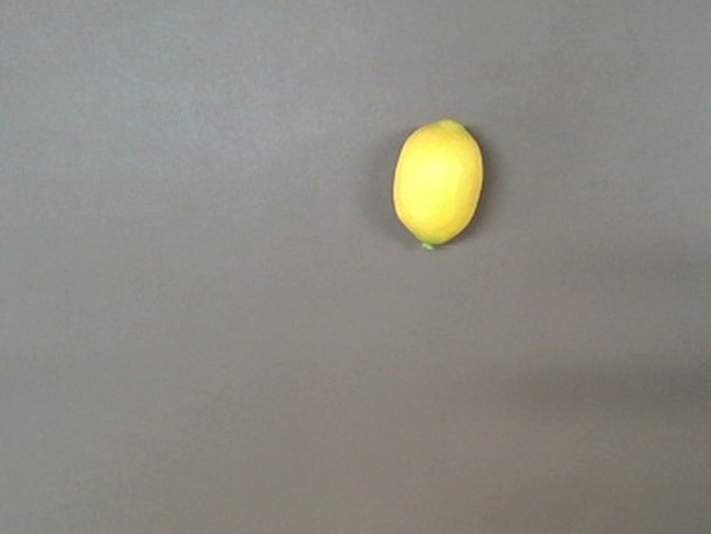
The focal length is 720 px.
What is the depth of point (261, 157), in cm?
55.3
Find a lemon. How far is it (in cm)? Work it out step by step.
Position in the image: (440, 163)
Endpoints: (419, 237), (457, 123)
Apparent size = √((457 − 419)² + (237 − 123)²) = 120 px
Physical size ≈ 8.3 cm
Distance from the camera = focal length × physical size ÷ apparent size = 720 × 8.3 ÷ 120 = 49.8 cm
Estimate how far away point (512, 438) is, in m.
0.595
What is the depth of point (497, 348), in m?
0.578
